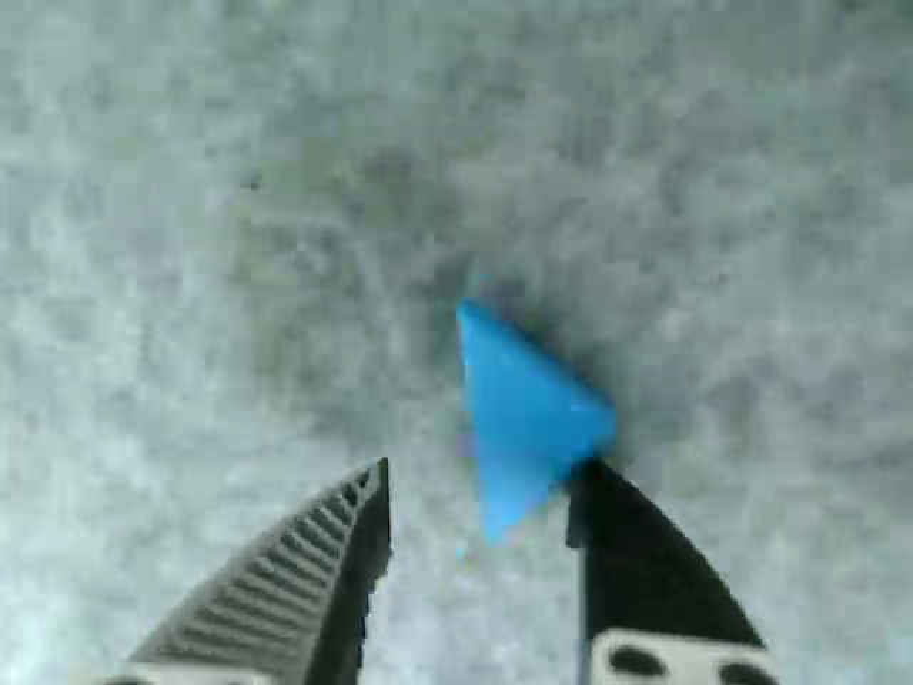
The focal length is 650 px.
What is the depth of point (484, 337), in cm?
10.4
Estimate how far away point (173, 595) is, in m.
0.14
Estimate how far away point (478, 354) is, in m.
0.11
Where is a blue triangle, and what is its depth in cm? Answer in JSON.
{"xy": [527, 417], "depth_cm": 10.8}
